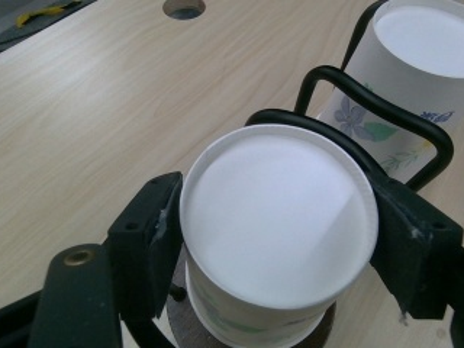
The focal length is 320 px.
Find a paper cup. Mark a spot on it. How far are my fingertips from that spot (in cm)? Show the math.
Where the fingertips would meet: at (267, 195), depth ≈ 11.4 cm
Paper cup: at (277, 206), depth ≈ 8.7 cm
Forward = object depth - fingertip depth = 8.7 - 11.4 = -2.7 cm
Right of the fingertips ≈ 0.0 cm
Down from the fingertips ≈ 0.1 cm
Distance = √(forward² + right² + down²) = √((-2.7)² + 0.0² + 0.1²) = 2.7 cm
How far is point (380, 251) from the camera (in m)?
0.087
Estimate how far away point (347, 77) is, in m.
0.125
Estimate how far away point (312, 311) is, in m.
0.079
